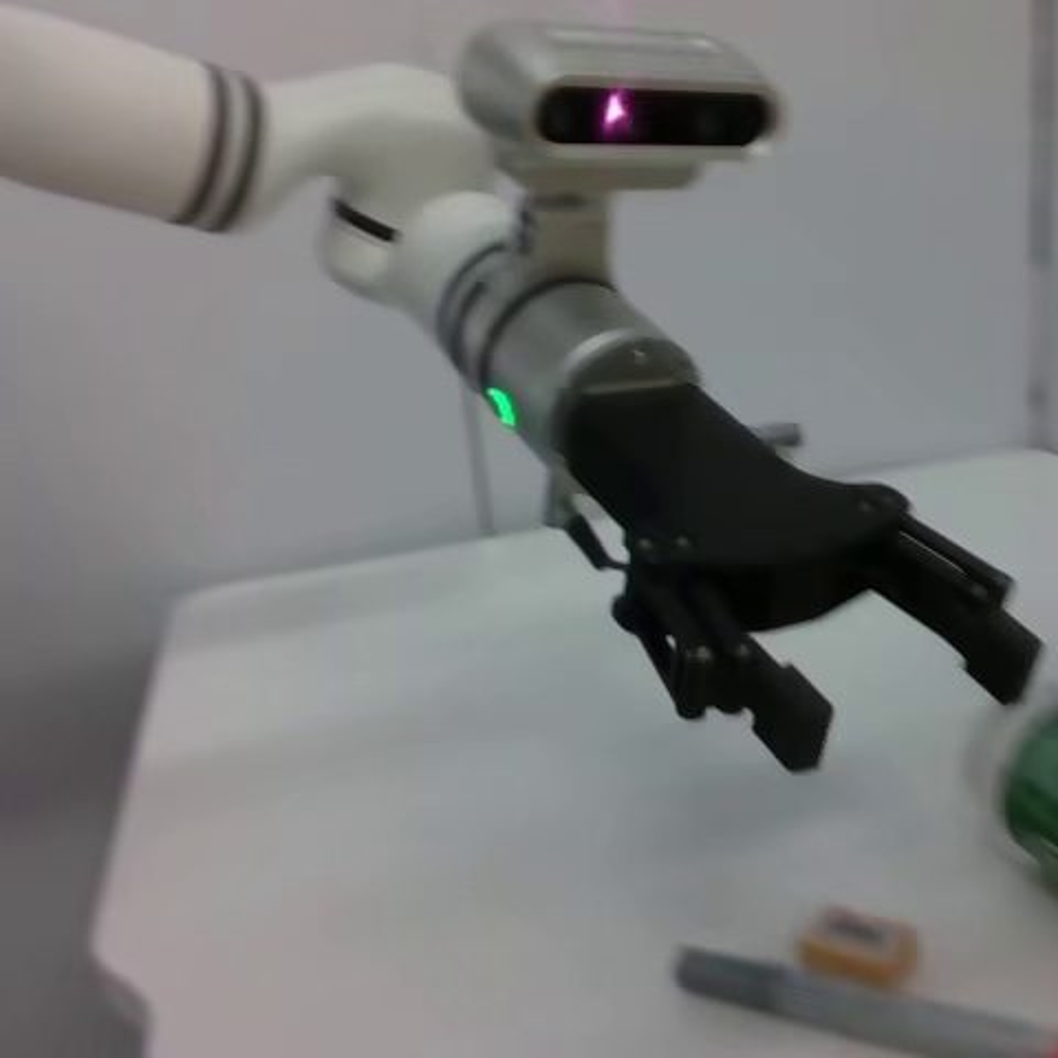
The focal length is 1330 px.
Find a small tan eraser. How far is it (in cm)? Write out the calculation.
Position in the image: (854, 946)
Endpoints: (802, 933), (916, 961)
Size in pixels = √((916 − 802)² + (961 − 933)²) = 117 px
Real size ≈ 3.7 cm
Depth = focal length × real size / size in pixels = 1330 × 3.7 / 117 = 42.1 cm
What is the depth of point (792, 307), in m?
0.918
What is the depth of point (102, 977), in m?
0.475
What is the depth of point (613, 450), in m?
0.410
